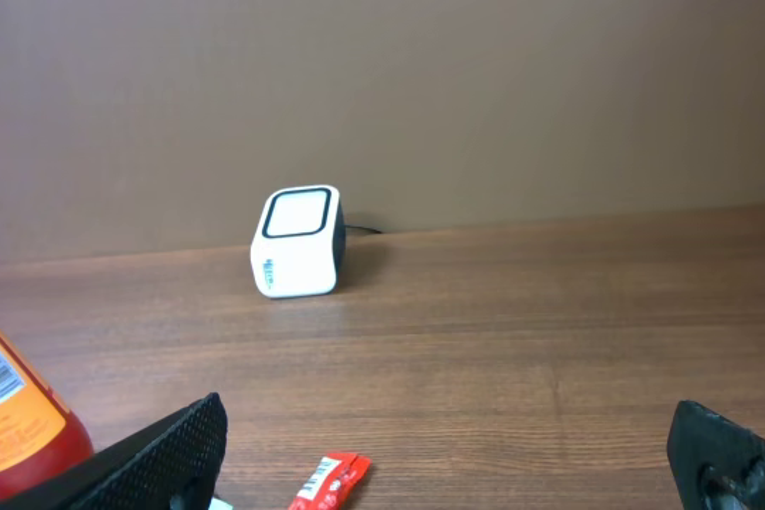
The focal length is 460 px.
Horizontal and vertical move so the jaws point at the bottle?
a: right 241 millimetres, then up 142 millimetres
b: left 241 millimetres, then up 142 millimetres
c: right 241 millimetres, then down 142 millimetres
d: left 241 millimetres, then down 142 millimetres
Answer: d
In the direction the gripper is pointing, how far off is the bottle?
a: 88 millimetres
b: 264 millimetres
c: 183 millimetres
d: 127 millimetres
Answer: d
